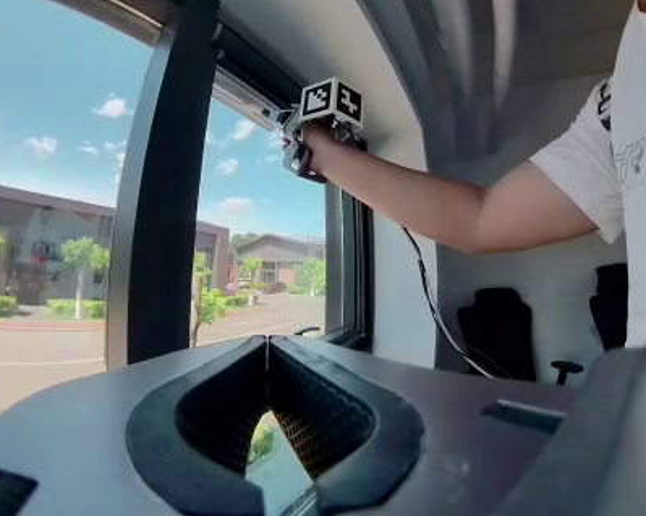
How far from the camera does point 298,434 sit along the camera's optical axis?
0.310 ft

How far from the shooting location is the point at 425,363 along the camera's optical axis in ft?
3.221

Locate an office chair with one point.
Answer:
(499,330)

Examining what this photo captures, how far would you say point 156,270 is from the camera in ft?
0.976

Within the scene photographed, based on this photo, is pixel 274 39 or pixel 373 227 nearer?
pixel 274 39

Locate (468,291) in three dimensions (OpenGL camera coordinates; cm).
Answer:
(107.1, -26.8, -176.5)

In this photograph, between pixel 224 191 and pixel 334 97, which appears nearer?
pixel 334 97

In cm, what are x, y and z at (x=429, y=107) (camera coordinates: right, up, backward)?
(62.5, 79.7, -118.9)

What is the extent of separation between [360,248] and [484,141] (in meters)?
1.358

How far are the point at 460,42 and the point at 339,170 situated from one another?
935 mm

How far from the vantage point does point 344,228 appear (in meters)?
1.101

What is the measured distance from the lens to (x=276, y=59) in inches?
22.23

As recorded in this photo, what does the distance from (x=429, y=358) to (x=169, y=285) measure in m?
0.996

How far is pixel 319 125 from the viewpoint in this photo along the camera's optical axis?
362 mm

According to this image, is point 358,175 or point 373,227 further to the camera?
point 373,227

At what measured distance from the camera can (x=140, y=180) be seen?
0.268 m

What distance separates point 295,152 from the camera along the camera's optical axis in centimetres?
38.9

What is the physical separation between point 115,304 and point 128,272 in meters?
0.064
